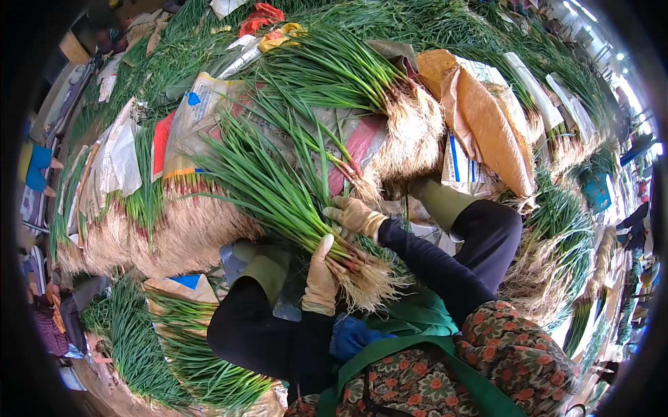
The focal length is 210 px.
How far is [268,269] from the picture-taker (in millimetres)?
470

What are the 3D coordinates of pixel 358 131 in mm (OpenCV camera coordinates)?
(46, -213, 554)

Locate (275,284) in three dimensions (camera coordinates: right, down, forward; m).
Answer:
(-0.159, 0.182, 0.478)

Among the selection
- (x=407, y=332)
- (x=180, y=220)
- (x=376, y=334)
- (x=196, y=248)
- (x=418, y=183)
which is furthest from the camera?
(x=418, y=183)

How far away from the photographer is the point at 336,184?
0.57m

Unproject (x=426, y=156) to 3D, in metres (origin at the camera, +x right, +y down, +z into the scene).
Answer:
(0.262, -0.163, 0.615)

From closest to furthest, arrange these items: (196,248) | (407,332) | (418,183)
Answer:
(407,332) < (196,248) < (418,183)

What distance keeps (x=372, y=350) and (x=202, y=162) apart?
57.3cm

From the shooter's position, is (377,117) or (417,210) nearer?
(377,117)

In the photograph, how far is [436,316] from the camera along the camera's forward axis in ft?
1.22

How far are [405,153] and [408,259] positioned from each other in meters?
0.34

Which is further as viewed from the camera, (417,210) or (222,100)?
(417,210)

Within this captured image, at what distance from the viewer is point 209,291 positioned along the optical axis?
662 millimetres

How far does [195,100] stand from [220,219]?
415mm

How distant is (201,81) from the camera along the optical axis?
1.816 ft

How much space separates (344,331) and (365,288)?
0.312 ft

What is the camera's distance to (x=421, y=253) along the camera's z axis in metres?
0.35

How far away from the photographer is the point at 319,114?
56.9cm

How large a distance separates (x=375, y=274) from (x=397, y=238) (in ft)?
0.25

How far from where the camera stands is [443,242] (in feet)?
2.44

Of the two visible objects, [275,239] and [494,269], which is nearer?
[494,269]

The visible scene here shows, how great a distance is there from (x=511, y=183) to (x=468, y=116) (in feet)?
0.87

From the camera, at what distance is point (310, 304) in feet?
1.23
